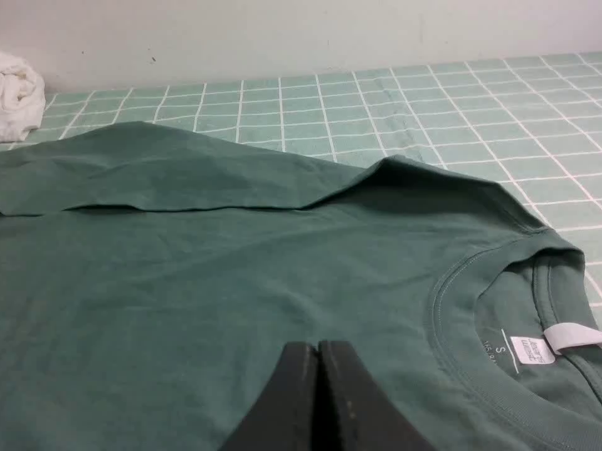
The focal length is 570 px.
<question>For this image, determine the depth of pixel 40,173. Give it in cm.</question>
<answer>The depth is 52.7 cm.</answer>
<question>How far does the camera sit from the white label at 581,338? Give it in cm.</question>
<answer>Maybe 31.8 cm.</answer>
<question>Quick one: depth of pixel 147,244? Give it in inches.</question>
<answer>Its depth is about 17.0 in.</answer>
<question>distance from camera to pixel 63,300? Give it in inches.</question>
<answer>Around 15.1 in.</answer>
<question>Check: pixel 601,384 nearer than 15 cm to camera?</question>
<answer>No</answer>
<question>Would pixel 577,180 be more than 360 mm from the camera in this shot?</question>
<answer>Yes</answer>
